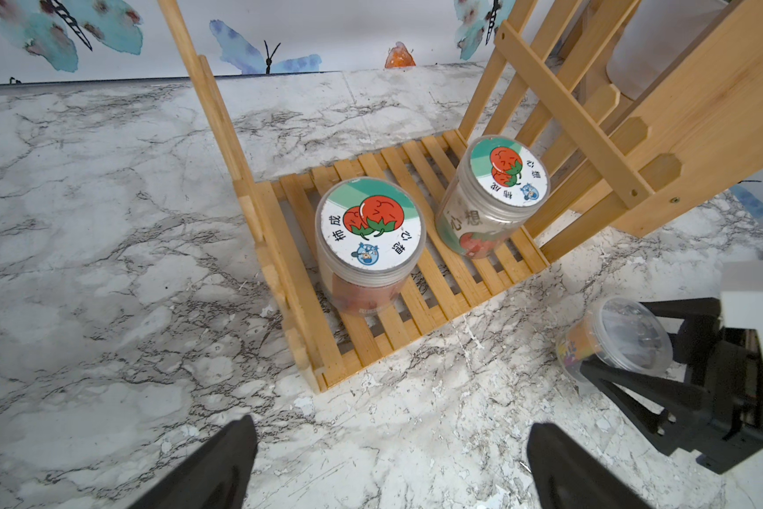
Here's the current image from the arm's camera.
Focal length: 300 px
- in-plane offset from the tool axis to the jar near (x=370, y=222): 1.5 centimetres to the left and 1.8 centimetres up
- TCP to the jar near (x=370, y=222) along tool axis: 14.7 centimetres
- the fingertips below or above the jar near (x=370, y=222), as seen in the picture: below
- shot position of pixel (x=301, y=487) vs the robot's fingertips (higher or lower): lower
